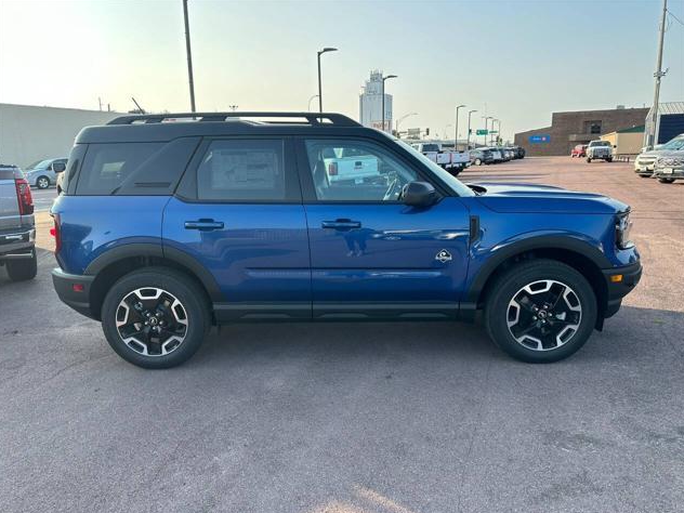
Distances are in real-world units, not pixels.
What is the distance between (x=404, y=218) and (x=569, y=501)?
2071 mm

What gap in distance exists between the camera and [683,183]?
64.2 ft

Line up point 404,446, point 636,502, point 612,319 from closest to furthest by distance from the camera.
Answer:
point 636,502
point 404,446
point 612,319

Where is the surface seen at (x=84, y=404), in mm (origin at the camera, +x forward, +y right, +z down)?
(3537, -1810, 1040)

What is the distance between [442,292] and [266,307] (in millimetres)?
1369

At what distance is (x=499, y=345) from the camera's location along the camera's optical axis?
157 inches

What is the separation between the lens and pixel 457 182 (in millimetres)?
4103

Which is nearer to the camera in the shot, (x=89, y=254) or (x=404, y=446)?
(x=404, y=446)

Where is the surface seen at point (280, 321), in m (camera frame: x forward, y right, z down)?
(4.05, -0.49, 0.53)

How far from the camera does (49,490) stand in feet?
8.57

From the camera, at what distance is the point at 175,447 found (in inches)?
117

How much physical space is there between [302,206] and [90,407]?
2.06 meters

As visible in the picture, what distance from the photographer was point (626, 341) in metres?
4.37

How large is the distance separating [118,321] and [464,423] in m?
2.73

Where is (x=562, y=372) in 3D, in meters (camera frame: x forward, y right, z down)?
(3.82, 1.68, 0.88)

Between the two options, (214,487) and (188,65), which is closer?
(214,487)

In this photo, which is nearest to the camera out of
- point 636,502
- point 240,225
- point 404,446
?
point 636,502

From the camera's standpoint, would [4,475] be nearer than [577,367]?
Yes

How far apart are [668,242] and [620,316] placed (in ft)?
14.5

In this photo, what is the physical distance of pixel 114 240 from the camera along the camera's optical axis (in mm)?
3850

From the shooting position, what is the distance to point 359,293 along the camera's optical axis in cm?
388

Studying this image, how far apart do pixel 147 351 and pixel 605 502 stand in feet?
10.8

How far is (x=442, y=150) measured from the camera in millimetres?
32264
